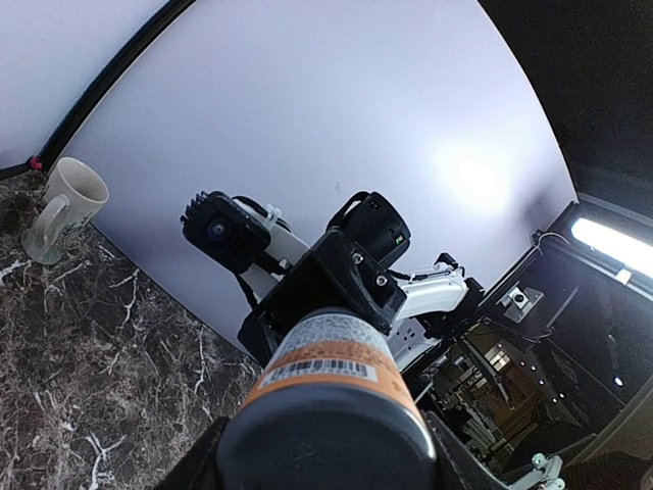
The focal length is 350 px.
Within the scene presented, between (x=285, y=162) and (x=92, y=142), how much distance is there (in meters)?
0.410

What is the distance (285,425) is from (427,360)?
2.958 ft

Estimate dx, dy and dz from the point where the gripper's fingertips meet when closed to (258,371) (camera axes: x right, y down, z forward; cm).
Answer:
(-13.0, 21.6, 63.0)

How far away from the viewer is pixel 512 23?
7.341 ft

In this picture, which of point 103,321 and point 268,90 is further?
point 268,90

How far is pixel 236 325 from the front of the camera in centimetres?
78.4

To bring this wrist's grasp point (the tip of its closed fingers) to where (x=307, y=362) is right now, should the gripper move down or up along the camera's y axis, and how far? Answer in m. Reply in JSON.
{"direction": "up", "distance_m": 0.025}

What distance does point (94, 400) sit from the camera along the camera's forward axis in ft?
1.089

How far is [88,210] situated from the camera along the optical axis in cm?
39.4

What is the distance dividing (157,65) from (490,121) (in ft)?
2.405

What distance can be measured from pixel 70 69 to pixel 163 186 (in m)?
0.298

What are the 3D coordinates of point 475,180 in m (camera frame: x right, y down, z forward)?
(0.374, -0.156, 0.759)

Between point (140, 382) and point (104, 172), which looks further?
point (104, 172)

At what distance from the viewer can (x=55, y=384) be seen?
29.9 centimetres

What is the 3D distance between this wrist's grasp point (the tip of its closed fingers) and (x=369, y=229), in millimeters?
226

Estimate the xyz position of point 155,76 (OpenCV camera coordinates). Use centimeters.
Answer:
(-31.7, -33.4, 58.2)

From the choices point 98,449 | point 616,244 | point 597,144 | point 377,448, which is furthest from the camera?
point 597,144

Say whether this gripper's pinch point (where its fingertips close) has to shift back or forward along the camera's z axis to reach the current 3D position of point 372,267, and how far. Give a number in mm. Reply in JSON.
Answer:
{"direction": "forward", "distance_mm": 127}

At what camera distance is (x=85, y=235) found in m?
0.539

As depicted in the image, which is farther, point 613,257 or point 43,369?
point 613,257

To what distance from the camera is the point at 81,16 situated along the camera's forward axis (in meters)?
0.347

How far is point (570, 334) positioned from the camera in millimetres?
3867

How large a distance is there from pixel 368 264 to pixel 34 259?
471 millimetres

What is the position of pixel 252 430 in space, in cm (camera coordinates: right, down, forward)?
(-1.4, 3.8, 6.6)

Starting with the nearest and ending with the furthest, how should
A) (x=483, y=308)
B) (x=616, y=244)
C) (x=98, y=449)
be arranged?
1. (x=98, y=449)
2. (x=616, y=244)
3. (x=483, y=308)

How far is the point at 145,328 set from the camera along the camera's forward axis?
0.521 meters

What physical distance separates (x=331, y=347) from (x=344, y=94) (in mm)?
650
